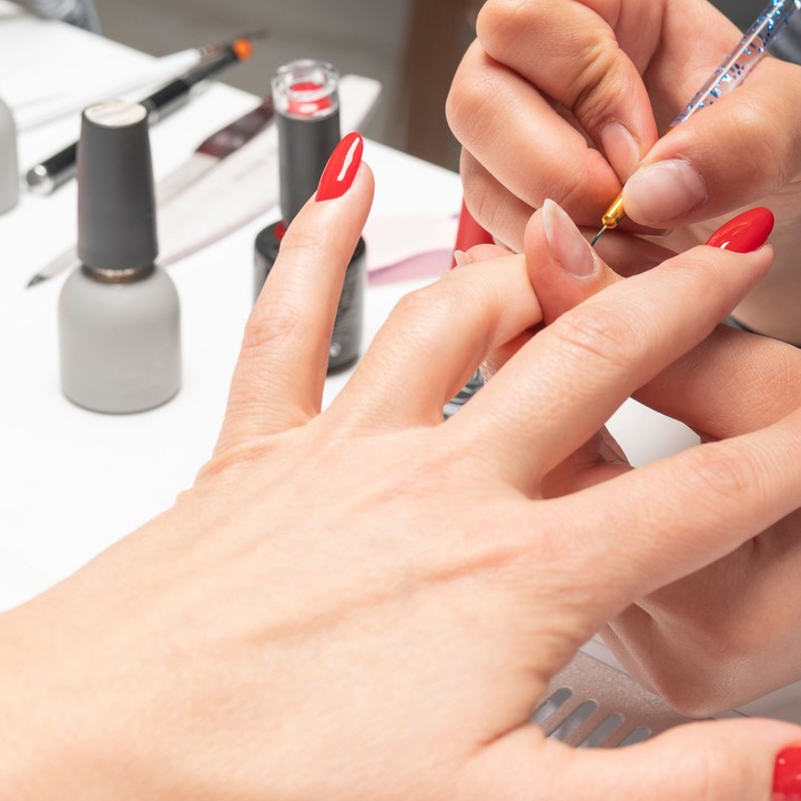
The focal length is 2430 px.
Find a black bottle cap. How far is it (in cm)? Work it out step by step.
Position in the image: (118, 186)
Opposite edges: (113, 100), (121, 270)
Size in pixels = √((121 − 113)² + (270 − 100)²) = 170 px
True size ≈ 4.2 cm
Depth = focal length × true size / size in pixels = 2430 × 4.2 / 170 = 60.0 cm
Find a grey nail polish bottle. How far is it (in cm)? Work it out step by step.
Position in the image: (118, 276)
Opposite edges: (113, 102), (121, 413)
Size in pixels = √((121 − 113)² + (413 − 102)²) = 311 px
True size ≈ 7.8 cm
Depth = focal length × true size / size in pixels = 2430 × 7.8 / 311 = 60.9 cm
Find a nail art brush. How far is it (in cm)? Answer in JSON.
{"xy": [767, 23], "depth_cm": 58.5}
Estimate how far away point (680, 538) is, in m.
0.483
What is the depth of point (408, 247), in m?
0.697
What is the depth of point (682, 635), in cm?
51.0
